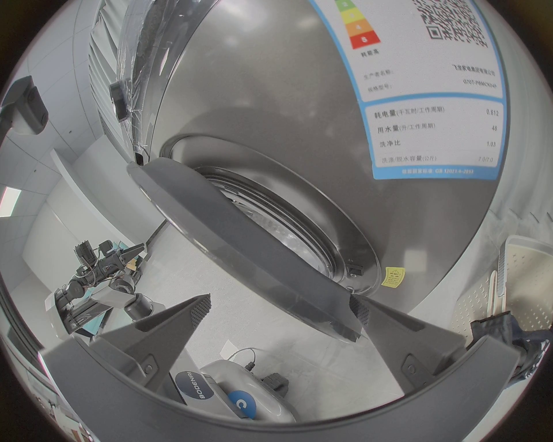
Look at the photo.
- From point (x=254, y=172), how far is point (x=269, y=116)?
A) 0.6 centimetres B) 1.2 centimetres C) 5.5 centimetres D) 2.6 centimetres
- C
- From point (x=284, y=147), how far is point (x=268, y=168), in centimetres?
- 2.7 centimetres.
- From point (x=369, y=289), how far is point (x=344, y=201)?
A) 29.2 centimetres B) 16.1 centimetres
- B
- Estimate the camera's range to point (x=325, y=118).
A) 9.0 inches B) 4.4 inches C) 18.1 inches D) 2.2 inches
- D
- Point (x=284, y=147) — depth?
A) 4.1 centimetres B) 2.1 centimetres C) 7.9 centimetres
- C
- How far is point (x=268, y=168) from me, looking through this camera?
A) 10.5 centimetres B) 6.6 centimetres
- A
